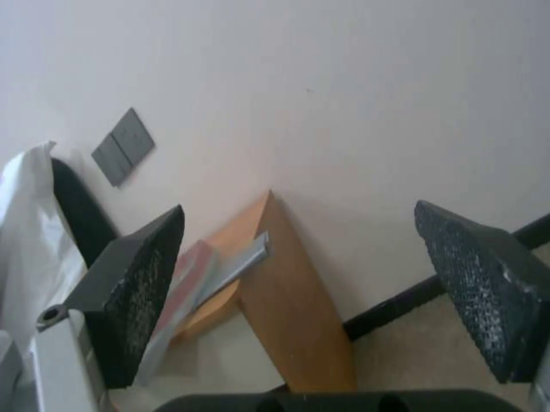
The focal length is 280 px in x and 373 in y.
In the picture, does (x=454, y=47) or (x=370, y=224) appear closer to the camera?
(x=454, y=47)

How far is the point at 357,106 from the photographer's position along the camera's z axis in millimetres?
647

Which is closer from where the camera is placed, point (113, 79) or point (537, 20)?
point (537, 20)

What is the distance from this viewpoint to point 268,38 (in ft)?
2.015

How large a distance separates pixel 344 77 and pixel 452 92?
24.2cm

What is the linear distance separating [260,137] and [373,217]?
338mm

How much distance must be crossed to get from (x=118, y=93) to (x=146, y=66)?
99 millimetres

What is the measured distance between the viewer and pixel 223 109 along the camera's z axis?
0.681 m

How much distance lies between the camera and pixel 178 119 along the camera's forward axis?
2.299 ft

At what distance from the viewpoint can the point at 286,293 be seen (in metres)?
0.584

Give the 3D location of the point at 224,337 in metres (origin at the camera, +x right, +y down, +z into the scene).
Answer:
(-0.087, 0.170, 0.472)

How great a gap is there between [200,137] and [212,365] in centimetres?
41.3

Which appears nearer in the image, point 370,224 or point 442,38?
point 442,38

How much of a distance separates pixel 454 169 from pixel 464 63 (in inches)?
7.24

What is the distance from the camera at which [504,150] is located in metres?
0.648

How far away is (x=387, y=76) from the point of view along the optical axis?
619 mm

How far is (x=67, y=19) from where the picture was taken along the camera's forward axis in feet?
2.088

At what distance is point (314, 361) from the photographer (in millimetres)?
580

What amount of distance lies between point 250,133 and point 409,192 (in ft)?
1.375

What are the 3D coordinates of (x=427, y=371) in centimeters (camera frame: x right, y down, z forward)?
(35.5, 29.3, 64.2)

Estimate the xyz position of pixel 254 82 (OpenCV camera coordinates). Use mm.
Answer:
(-51, -215, 651)
